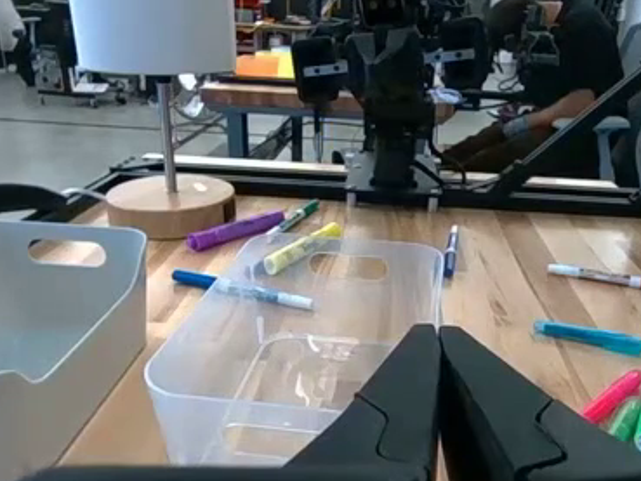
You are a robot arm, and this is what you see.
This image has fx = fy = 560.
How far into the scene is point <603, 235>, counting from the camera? ~65.3 cm
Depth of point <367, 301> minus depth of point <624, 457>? ~43.9 cm
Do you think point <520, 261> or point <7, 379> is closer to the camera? point <7, 379>
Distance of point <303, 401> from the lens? ~36.6 cm
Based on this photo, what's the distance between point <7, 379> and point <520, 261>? ~47.0 cm
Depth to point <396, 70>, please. ~52.2 cm
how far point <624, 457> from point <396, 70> ~50.2 cm
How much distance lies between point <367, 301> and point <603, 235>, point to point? ~35.0 cm
